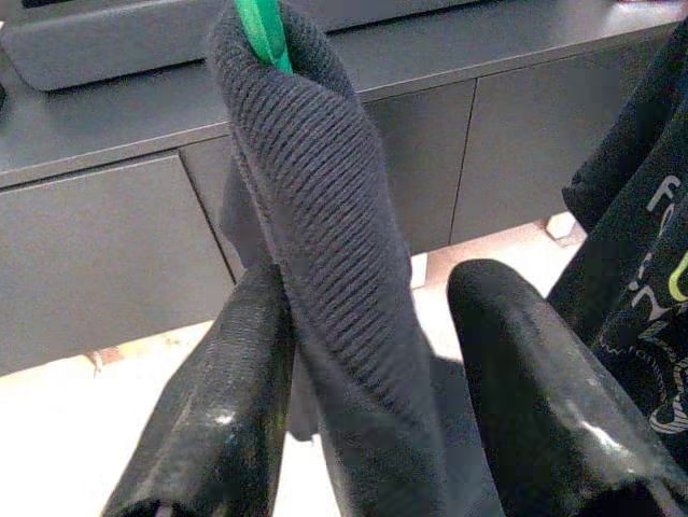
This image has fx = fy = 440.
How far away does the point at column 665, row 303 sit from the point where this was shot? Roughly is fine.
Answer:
27 centimetres
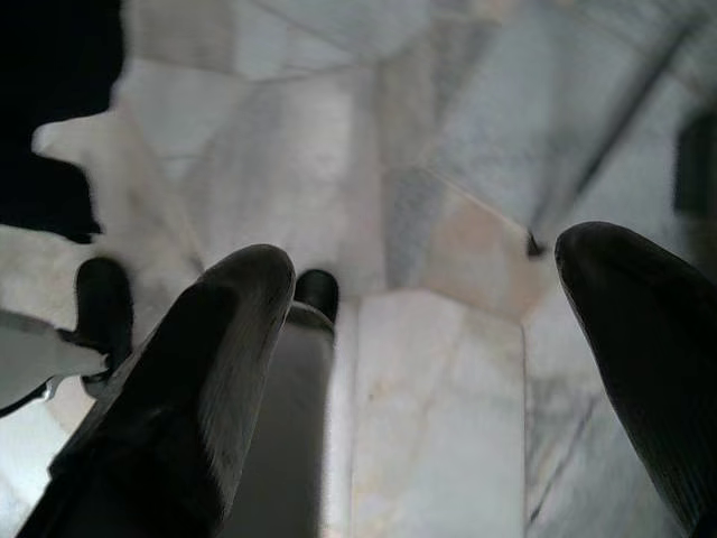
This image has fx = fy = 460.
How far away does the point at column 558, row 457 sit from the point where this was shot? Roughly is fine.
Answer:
65 centimetres
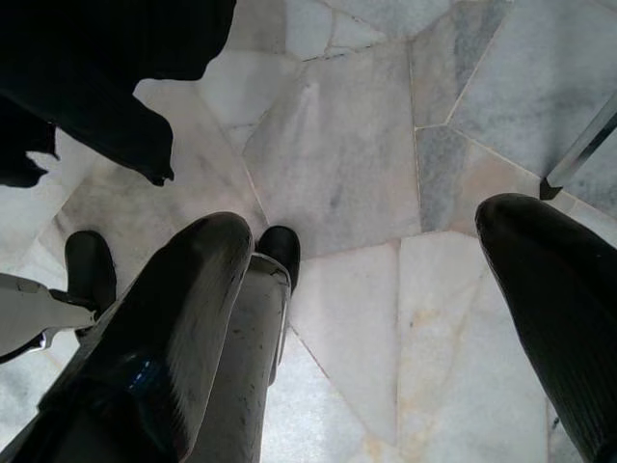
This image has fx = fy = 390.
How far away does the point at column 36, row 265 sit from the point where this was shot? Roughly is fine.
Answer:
66 centimetres
